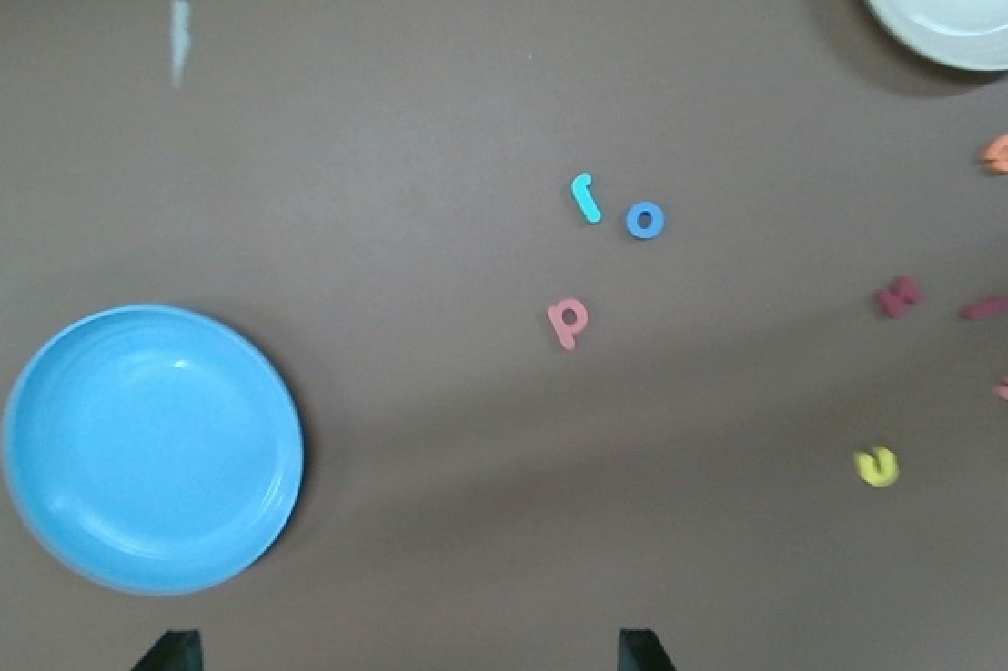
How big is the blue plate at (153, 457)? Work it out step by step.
Real size: about 19.8 cm
Edge pixels: (2, 450), (302, 450)
Apparent size = 302 - 2 = 300 px
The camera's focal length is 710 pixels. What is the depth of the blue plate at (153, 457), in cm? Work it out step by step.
Depth = focal length * real size / apparent size = 710 * 19.8 / 300 = 46.9 cm
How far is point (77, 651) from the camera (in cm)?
51.4
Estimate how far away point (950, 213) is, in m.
0.489
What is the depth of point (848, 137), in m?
0.479
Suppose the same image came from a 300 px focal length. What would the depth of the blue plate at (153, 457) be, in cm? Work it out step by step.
Depth = focal length * real size / apparent size = 300 * 19.8 / 300 = 19.8 cm
